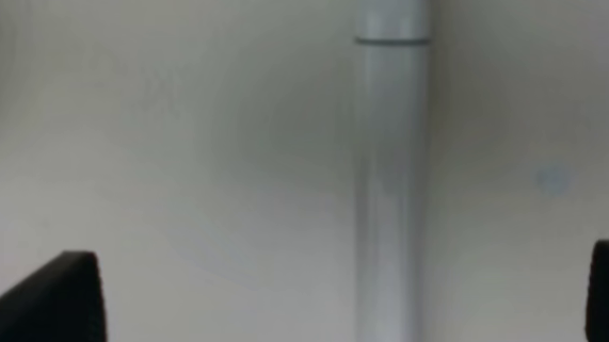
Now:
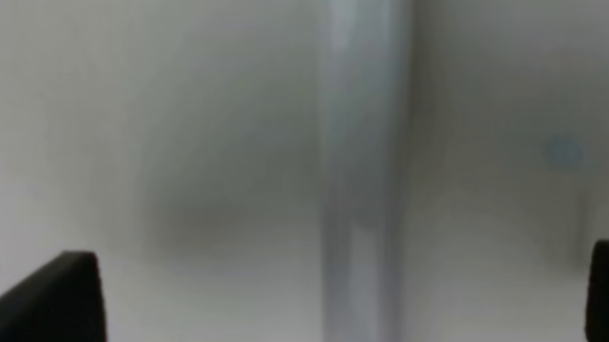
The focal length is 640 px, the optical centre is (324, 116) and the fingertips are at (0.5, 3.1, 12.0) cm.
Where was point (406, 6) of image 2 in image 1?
[424, 67]
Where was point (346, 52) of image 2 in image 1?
[376, 102]
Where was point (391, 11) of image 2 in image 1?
[412, 70]
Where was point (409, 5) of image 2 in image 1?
[425, 66]
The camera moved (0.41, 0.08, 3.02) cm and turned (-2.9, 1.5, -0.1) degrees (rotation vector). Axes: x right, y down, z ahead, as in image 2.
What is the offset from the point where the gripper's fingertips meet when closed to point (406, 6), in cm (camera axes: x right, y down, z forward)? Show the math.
Same point in image 1: (424, 67)
Lens distortion: small
Without the rotation = (424, 67) rotated by (2.9, -1.5, 0.1) degrees = (407, 35)
Parallax in y = 35 − 6 = 29 px
Pixels from centre = 35 − 116 = -81 px
Depth = (focal length × move down − pixels from centre × move ahead) / parallax = (640 × 0.08 − (-81) × 3.02) / 29 = (51.2 − (-244.62)) / 29 = 295.82 / 29 = 10.2 cm
Right of the camera = (x − centre x) × depth / focal length = (406 − 324) × 10.2 / 640 = 1.3 cm
Down from the camera = (y − centre y) × depth / focal length = (6 − 116) × 10.2 / 640 = -1.8 cm
From the fingertips = (right, down, depth) − fingertips = (1.3, -1.8, 10.2) − (0.5, 3.1, 12.0) = (0.8, -4.9, -1.8) cm
Between the fingers? no
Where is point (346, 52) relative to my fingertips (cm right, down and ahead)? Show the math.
Same point in image 1: (376, 102)
Lens distortion: small
Without the rotation = (376, 102) rotated by (2.9, -1.5, 0.1) degrees = (359, 70)
Parallax in y = 70 − 52 = 18 px
Pixels from centre = 70 − 116 = -46 px
Depth = (focal length × move down − pixels from centre × move ahead) / parallax = (640 × 0.08 − (-46) × 3.02) / 18 = (51.2 − (-138.92)) / 18 = 190.12 / 18 = 10.6 cm
Right of the camera = (x − centre x) × depth / focal length = (346 − 324) × 10.6 / 640 = 0.4 cm
Down from the camera = (y − centre y) × depth / focal length = (52 − 116) × 10.6 / 640 = -1.1 cm
From the fingertips = (right, down, depth) − fingertips = (0.4, -1.1, 10.6) − (0.5, 3.1, 12.0) = (-0.1, -4.2, -1.4) cm
Between the fingers? no
